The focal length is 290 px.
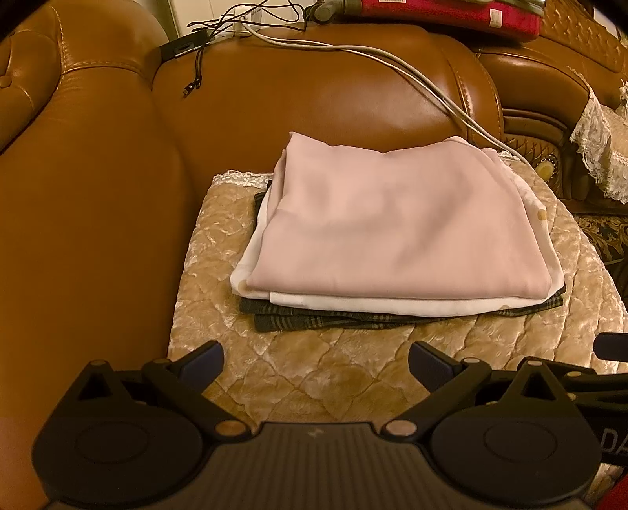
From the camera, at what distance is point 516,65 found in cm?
40.5

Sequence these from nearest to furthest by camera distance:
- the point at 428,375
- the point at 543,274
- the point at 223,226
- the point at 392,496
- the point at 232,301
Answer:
1. the point at 392,496
2. the point at 428,375
3. the point at 543,274
4. the point at 232,301
5. the point at 223,226

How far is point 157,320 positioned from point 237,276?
9.7 centimetres

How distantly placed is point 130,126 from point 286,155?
221mm

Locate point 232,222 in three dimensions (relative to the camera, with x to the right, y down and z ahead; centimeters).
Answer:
(-9.8, -5.7, 32.0)

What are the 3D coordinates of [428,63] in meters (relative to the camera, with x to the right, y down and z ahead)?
(0.171, -0.326, 0.342)

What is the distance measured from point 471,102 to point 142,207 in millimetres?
483

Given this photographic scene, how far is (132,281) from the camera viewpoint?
0.729 ft

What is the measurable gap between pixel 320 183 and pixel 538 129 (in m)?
0.694

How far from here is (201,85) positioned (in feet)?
1.181

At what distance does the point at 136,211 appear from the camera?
0.254 meters

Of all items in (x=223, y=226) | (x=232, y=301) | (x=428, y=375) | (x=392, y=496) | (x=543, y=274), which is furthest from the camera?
(x=223, y=226)

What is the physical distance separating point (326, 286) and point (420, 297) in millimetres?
67

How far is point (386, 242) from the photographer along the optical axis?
0.684 feet

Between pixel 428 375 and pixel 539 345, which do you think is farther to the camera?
pixel 539 345

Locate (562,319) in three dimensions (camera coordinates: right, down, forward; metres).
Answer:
(0.226, 0.044, 0.195)

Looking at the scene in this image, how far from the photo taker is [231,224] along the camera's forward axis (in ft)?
1.042

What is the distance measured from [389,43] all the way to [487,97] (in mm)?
184

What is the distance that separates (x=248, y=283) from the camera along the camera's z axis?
202mm

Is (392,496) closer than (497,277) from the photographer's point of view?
Yes

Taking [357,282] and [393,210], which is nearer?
[357,282]

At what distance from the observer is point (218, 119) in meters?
0.361

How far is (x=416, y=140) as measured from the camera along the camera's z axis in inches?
14.22
